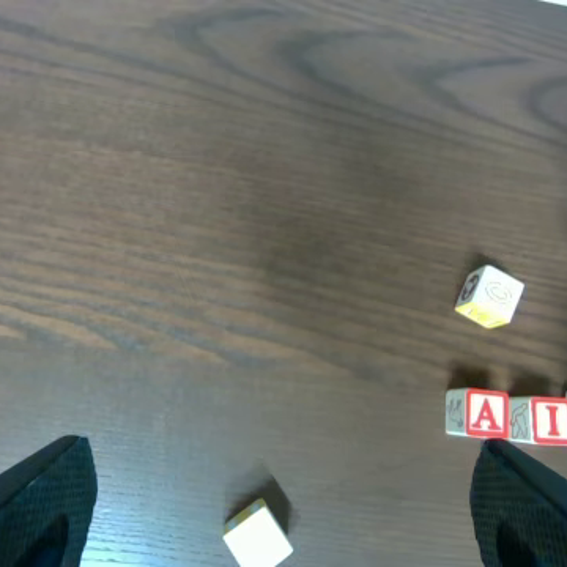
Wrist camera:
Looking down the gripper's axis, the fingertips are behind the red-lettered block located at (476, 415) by 18.5 centimetres.
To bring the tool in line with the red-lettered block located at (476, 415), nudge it right.
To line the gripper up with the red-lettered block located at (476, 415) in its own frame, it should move 12.6 centimetres to the right and 14.6 centimetres down.
